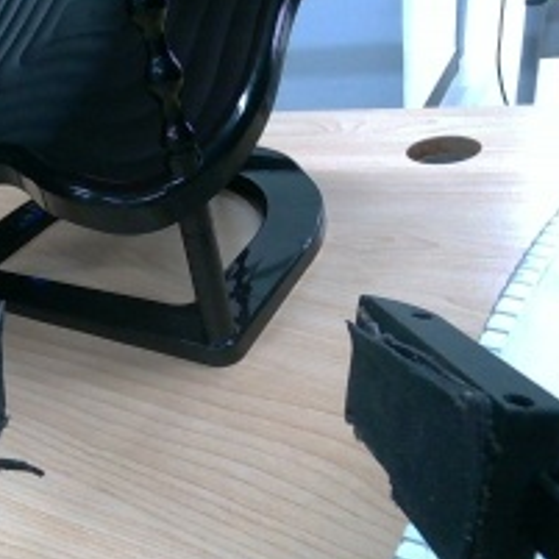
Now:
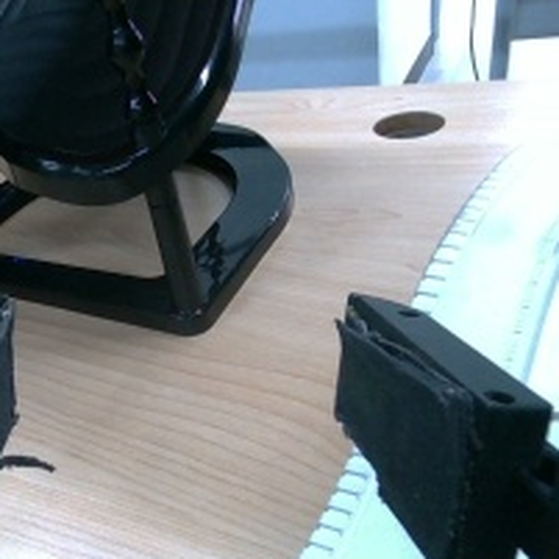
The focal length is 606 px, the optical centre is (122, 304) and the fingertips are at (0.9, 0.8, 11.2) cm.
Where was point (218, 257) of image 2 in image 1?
[247, 284]
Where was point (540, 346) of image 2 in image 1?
out of view
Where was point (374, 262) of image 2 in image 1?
[410, 294]
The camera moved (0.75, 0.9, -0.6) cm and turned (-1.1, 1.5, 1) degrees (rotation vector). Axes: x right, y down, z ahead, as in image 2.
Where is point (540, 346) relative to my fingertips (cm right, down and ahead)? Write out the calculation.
In image 1: out of view, so can't triangulate
Depth ≈ 13.7 cm
Right of the camera ≈ 9.6 cm
Down from the camera ≈ 1.0 cm
Offset = (right, down, depth) - fingertips = (9.6, 1.0, 13.7) - (0.9, 0.8, 11.2) = (8.7, 0.2, 2.5) cm
Between the fingers? no
